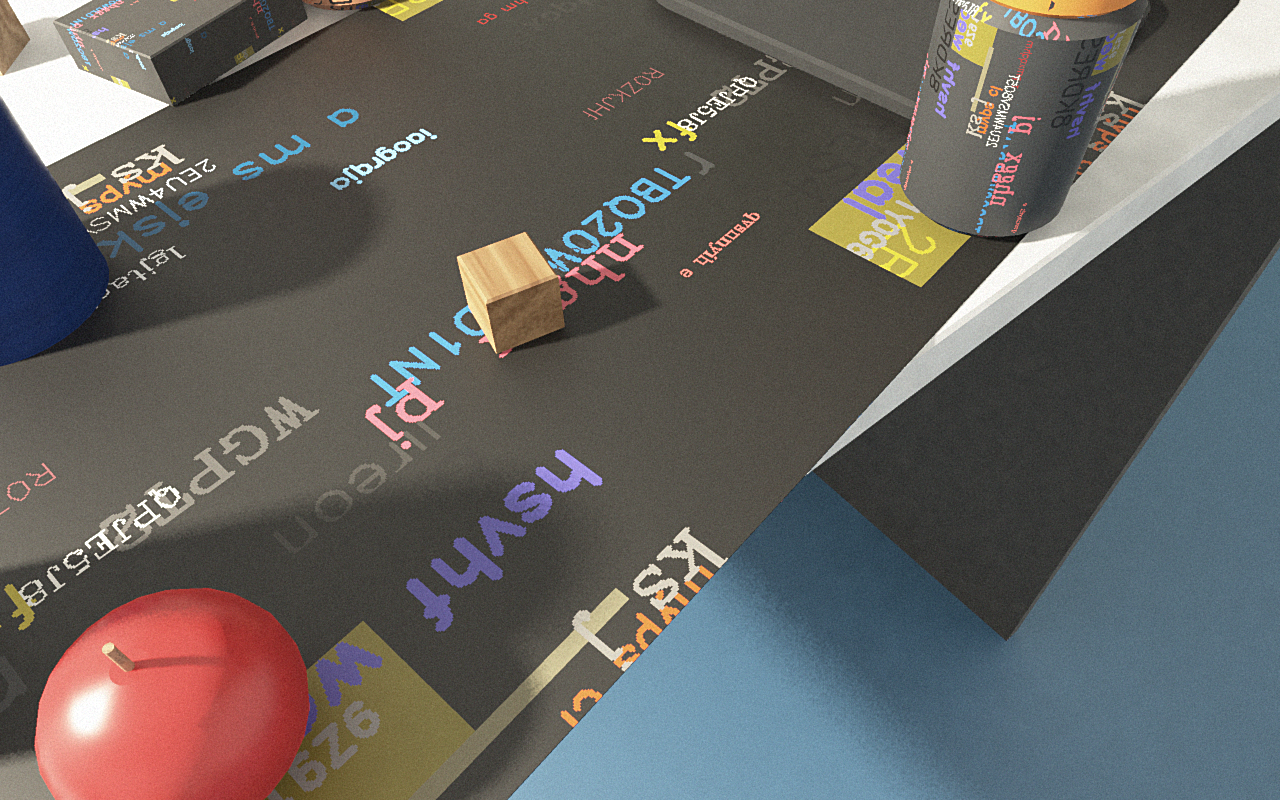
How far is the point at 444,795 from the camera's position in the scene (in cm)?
24.3

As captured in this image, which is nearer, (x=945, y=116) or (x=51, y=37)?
(x=945, y=116)

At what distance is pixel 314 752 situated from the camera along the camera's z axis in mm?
251

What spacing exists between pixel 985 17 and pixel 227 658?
0.982ft

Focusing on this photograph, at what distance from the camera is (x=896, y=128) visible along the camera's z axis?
0.422m

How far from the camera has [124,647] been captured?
0.693 ft

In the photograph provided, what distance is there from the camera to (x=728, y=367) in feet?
1.095

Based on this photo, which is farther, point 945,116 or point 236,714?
point 945,116

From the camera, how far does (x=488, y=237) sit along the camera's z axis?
1.252 ft

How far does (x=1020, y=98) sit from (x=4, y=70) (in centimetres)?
48.6

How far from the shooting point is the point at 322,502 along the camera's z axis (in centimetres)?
30.1

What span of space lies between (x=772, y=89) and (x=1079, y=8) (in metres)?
0.170

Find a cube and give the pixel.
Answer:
(512, 291)

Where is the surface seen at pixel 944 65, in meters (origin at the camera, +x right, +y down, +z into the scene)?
(0.110, -0.121, 0.333)

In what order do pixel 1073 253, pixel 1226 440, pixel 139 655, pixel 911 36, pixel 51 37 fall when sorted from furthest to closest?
pixel 1226 440, pixel 51 37, pixel 911 36, pixel 1073 253, pixel 139 655

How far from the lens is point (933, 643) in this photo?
1.132 m

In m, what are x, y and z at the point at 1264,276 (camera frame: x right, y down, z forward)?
(1.031, -0.204, 1.518)

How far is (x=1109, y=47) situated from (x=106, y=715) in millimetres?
348
